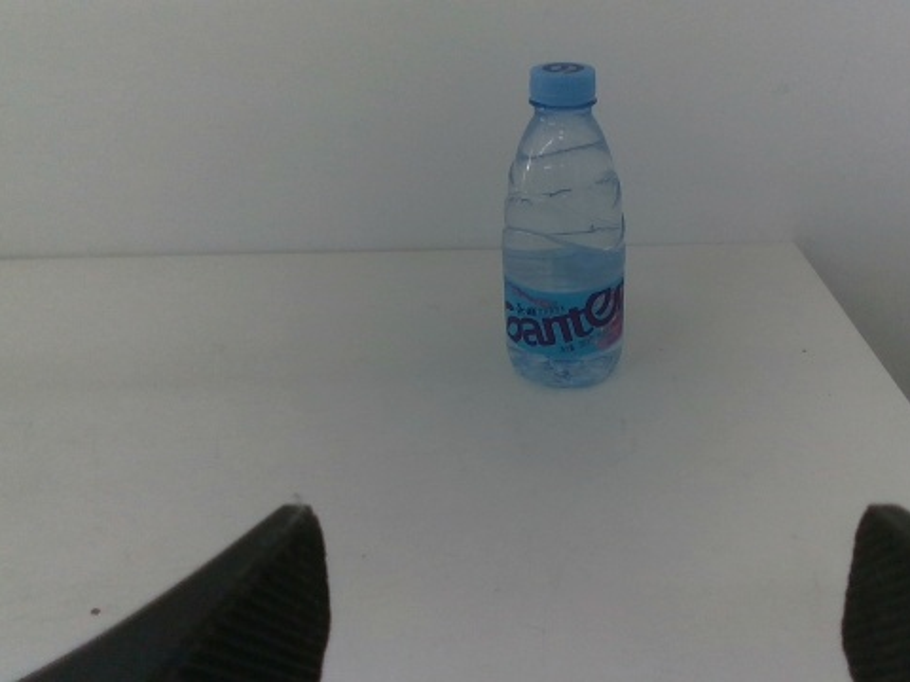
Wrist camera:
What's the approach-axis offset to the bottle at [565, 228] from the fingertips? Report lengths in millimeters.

310 mm from the fingertips.

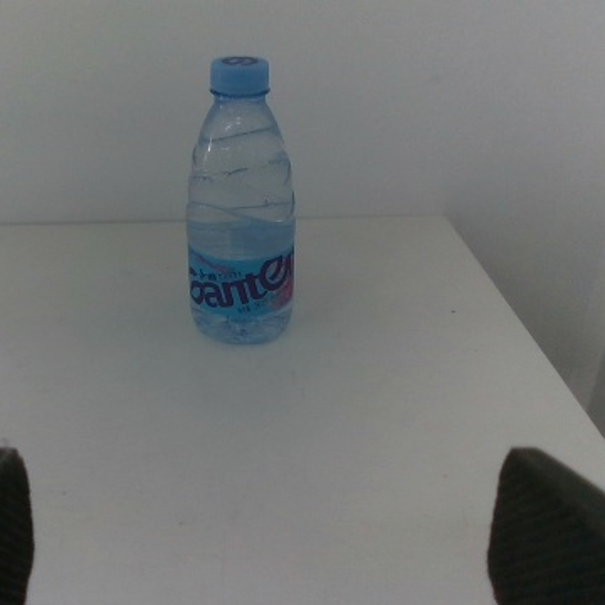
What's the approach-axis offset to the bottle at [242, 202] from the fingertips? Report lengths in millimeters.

311 mm from the fingertips.

